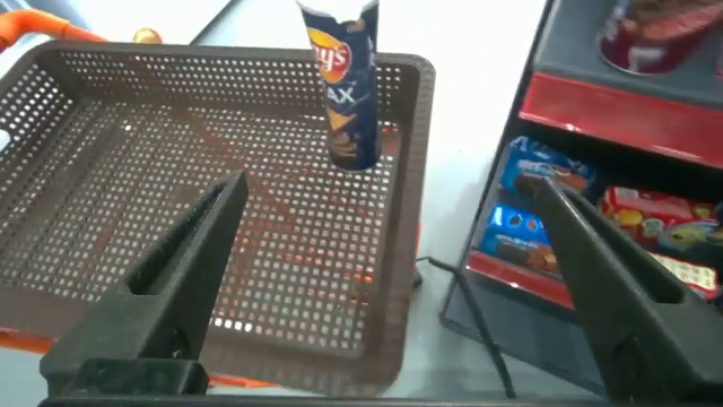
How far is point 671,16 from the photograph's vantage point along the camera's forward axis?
0.25m

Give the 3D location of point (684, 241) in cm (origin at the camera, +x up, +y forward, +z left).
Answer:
(-5.3, 59.1, -52.4)

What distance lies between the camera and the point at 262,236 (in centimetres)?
41.5

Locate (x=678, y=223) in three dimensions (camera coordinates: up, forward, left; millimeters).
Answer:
(-23, 573, -498)

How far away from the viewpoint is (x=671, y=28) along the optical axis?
25.5cm

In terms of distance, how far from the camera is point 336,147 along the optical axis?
0.40 meters

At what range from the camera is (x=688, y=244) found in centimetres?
59.3

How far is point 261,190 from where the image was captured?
44.6 cm

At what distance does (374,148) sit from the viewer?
415 mm

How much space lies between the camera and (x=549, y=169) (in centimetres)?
65.8

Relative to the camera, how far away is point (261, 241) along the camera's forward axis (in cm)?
41.2
